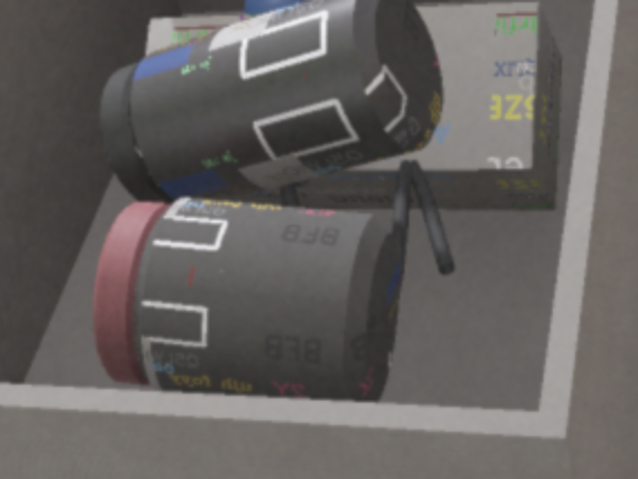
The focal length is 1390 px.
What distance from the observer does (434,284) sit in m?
0.654

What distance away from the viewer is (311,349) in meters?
0.466

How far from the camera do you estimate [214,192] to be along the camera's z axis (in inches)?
22.38

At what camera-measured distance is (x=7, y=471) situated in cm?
47.9

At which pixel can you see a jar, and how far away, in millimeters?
(275,100), 529 millimeters

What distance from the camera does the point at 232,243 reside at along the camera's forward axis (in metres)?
0.478
